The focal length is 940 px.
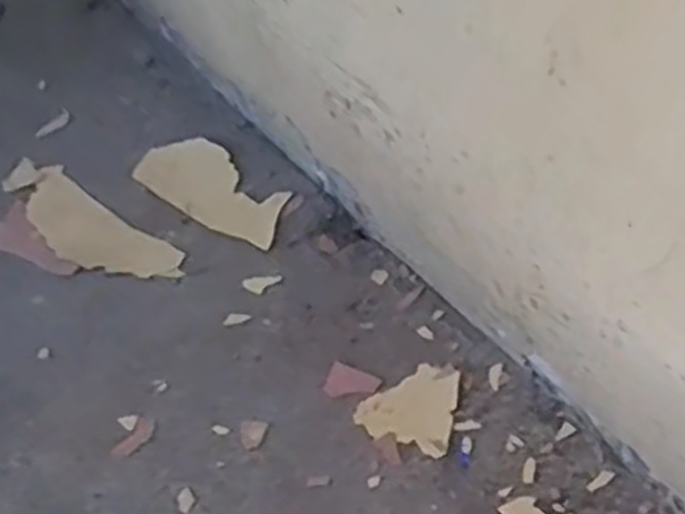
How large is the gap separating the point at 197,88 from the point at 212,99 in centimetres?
2.4

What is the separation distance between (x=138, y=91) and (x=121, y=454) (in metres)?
0.462

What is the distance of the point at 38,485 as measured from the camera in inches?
31.60

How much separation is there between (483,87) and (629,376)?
0.726ft

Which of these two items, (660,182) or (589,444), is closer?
(660,182)

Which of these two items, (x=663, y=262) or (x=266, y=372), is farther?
(x=266, y=372)

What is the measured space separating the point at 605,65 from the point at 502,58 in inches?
3.45

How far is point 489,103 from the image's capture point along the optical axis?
56.7cm

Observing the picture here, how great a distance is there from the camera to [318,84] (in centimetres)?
80.1

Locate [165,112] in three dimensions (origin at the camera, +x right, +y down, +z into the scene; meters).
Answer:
(-0.200, -0.164, 1.104)

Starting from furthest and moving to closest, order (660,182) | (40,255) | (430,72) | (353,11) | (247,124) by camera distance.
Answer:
1. (247,124)
2. (40,255)
3. (353,11)
4. (430,72)
5. (660,182)

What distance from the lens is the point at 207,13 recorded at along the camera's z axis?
0.973 meters

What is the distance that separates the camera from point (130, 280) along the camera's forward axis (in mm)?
934

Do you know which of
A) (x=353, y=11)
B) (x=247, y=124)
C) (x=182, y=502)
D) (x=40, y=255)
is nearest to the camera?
(x=353, y=11)

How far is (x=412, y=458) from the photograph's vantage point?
0.753 meters

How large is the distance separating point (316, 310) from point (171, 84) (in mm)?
398

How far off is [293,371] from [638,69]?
1.544 ft

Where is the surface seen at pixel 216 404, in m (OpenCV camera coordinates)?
(-0.108, 0.127, 0.818)

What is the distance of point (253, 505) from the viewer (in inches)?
29.77

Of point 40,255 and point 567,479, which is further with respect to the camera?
point 40,255

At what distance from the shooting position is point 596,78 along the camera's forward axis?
0.463 metres

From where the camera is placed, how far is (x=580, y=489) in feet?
2.320

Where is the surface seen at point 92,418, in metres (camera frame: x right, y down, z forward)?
(-0.217, 0.142, 0.837)
